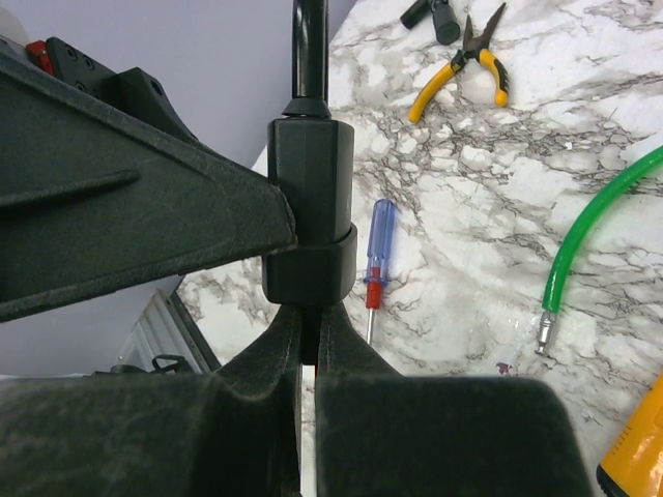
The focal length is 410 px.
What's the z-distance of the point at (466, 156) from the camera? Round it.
Around 41 cm.
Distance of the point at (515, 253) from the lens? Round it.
I'd estimate 34 cm.
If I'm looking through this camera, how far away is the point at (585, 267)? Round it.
30 cm from the camera.
